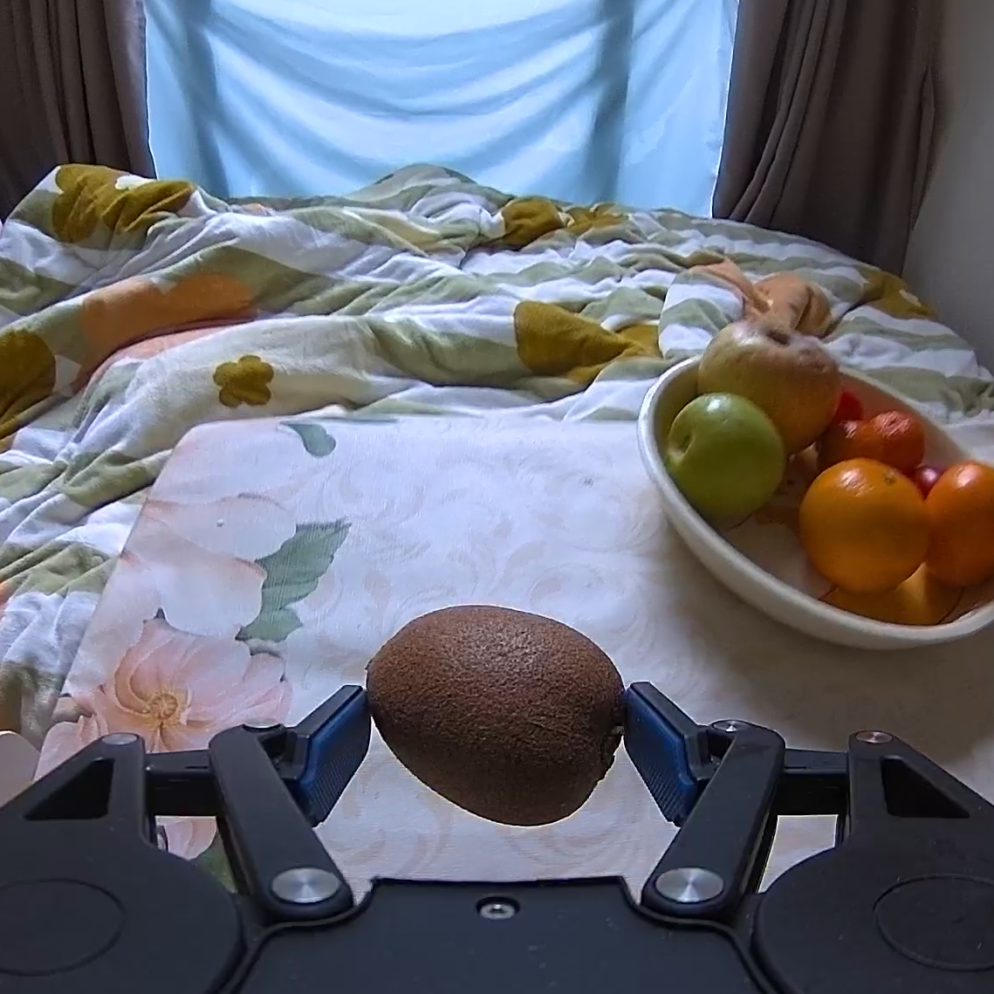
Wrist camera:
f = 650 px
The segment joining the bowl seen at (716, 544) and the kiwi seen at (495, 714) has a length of 13.5 cm.
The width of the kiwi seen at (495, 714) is 5.4 cm.
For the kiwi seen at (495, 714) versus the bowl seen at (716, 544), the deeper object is the bowl.
